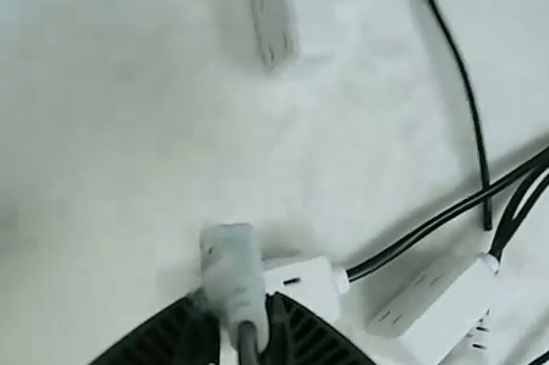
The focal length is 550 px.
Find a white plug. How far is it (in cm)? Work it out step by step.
Pixel: (437, 310)
Edges: (392, 354), (490, 256)
Apparent span = √((490 − 392)² + (354 − 256)²) = 139 px
True span ≈ 5.7 cm
Depth = focal length × true span ÷ apparent span = 550 × 5.7 ÷ 139 = 22.6 cm
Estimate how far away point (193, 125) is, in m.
0.224
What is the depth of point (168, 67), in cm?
22.4
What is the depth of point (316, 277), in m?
0.208
